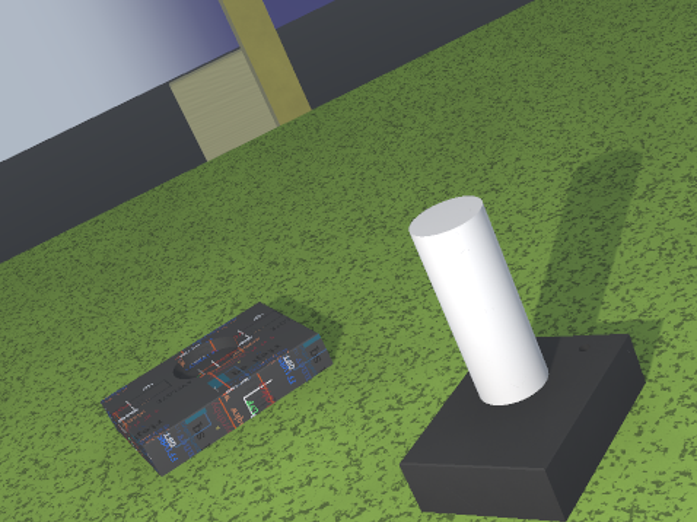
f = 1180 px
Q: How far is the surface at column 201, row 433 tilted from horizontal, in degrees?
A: 90 degrees.
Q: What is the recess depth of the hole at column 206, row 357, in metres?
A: 0.006 m.
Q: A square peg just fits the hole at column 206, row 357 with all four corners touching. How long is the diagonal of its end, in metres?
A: 0.033 m.
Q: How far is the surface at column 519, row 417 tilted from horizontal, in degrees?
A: 0 degrees.
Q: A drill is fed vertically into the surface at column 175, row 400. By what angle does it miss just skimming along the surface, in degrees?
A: 90 degrees.
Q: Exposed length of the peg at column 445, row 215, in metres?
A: 0.067 m.
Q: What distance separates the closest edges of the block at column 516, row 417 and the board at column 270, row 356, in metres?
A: 0.101 m.
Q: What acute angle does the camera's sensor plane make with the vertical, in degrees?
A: 22 degrees.
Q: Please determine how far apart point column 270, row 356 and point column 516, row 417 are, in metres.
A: 0.157 m.
